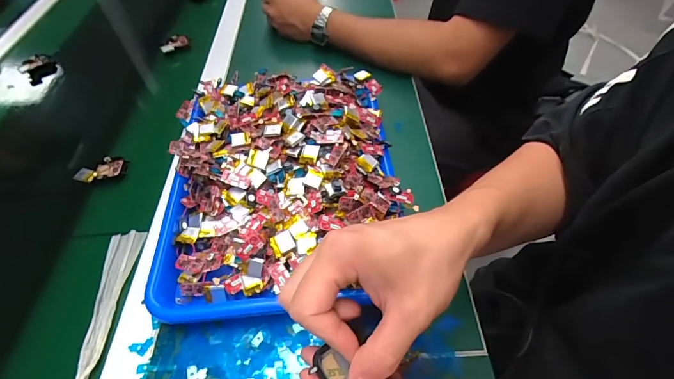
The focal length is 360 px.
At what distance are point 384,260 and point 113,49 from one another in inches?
49.59

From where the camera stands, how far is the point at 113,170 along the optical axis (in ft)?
1.533

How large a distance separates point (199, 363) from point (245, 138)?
231mm

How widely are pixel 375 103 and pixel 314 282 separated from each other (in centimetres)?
33.0

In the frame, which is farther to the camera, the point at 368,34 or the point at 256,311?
the point at 368,34

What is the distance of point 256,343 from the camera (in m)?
0.328

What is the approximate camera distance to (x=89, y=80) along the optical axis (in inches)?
46.68

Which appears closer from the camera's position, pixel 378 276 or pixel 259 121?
pixel 378 276

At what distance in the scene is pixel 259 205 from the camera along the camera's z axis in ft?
1.264

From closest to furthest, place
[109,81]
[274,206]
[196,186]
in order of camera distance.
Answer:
[274,206]
[196,186]
[109,81]

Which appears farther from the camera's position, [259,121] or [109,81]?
[109,81]

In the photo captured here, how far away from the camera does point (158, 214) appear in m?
0.421

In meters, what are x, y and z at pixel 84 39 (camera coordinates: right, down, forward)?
(-0.754, -0.448, 1.082)

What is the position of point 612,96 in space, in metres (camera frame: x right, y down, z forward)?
(0.223, -0.075, 0.293)

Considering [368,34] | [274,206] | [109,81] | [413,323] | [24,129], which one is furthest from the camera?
[109,81]

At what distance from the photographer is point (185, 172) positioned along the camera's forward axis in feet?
1.360

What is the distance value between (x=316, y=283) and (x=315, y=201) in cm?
15.9

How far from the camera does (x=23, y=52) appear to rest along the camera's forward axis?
1.068 meters

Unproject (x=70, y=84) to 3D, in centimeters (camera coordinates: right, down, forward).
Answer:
(-86.9, -34.0, 118.0)

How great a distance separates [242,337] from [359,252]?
0.635ft

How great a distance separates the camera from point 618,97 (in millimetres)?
286

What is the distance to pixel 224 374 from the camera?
0.316 meters

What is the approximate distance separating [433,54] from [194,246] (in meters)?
0.406
